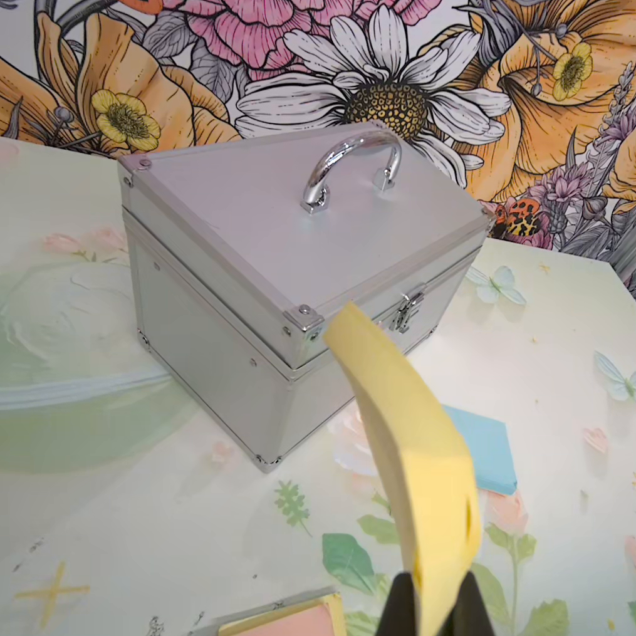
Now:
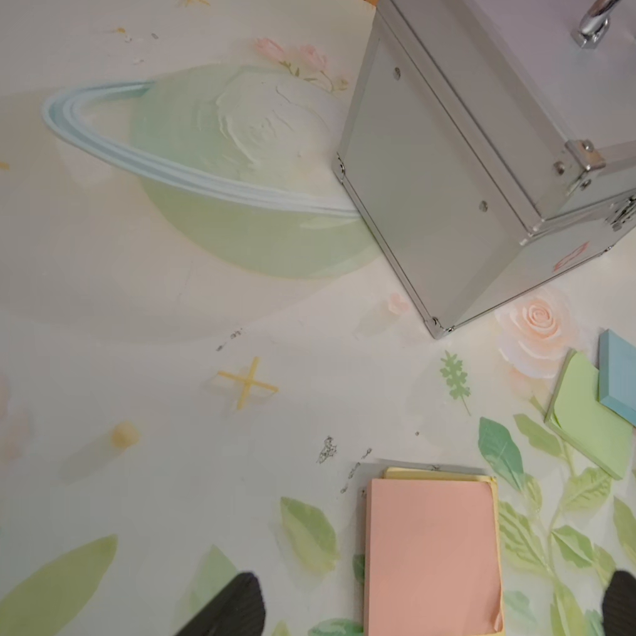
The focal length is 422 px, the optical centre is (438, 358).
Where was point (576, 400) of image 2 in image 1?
hidden
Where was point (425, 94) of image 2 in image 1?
[181, 281]
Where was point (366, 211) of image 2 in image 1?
[176, 373]
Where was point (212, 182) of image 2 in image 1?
out of view
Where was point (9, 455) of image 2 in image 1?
out of view
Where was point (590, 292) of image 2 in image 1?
[424, 373]
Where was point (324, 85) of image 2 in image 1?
[124, 262]
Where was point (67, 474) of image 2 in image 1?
out of view
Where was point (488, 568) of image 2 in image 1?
out of view
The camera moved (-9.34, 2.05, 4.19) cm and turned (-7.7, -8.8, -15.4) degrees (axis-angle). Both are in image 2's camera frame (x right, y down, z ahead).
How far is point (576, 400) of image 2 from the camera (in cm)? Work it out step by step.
Match in image 1: hidden, so can't triangulate
Depth ≈ 35.1 cm
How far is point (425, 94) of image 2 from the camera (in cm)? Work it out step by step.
Match in image 1: (181, 281)
Lens distortion: small, but non-square pixels can throw off triangulation
Depth ≈ 24.1 cm
